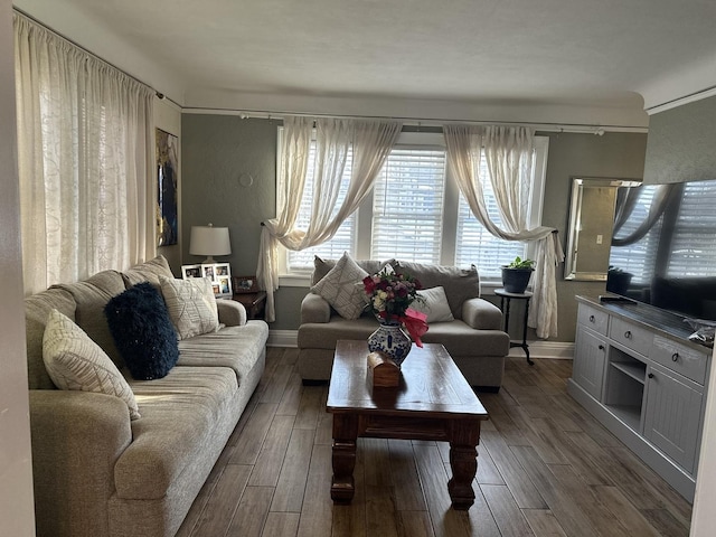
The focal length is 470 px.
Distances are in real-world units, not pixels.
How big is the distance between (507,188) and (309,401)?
2808 mm

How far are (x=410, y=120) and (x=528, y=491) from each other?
3.45 m

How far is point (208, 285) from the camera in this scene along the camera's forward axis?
3695 mm

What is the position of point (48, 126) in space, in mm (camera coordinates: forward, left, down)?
(2496, 1635, -748)

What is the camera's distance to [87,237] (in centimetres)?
293

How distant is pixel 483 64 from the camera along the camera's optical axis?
11.4 feet

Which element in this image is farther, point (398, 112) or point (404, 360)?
point (398, 112)

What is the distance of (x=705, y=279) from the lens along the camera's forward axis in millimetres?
2807

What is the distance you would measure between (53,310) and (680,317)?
11.9 ft

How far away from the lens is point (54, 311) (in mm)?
2129

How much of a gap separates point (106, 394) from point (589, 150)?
4684mm

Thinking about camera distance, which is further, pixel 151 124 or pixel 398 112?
pixel 398 112

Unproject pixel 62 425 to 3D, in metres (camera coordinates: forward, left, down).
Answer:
(1.77, 1.11, 0.59)

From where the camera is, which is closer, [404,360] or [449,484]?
[449,484]

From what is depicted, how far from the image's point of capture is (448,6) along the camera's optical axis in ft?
8.20

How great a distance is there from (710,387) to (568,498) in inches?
83.1

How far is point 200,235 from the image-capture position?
14.4 feet

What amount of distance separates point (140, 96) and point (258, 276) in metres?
1.94

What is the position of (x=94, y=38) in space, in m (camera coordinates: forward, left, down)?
(2.97, 1.66, -1.44)

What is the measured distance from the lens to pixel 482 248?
194 inches

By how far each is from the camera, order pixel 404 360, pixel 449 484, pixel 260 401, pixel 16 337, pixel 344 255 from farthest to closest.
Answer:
pixel 344 255, pixel 260 401, pixel 404 360, pixel 449 484, pixel 16 337

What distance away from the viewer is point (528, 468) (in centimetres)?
278

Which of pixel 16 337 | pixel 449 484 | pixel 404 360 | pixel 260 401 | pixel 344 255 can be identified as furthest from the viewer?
pixel 344 255
